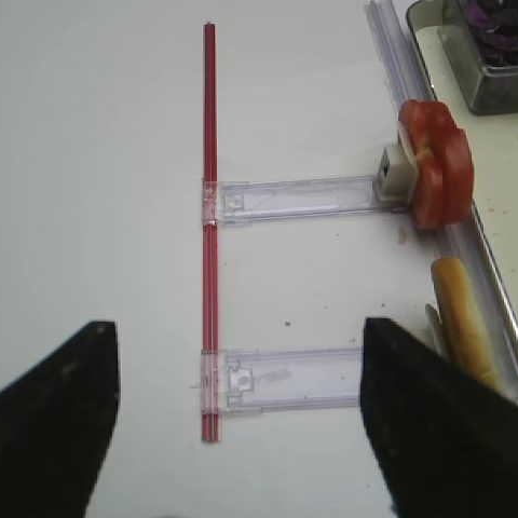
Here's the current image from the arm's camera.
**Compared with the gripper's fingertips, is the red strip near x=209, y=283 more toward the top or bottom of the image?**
The red strip near x=209, y=283 is closer to the top edge than the gripper's fingertips.

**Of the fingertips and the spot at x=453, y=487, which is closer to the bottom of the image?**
The spot at x=453, y=487 is nearer the bottom of the image than the fingertips.

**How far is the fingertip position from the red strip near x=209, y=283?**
Estimated at 0.252 meters.

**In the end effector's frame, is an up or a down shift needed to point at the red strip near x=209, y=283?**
Go down.

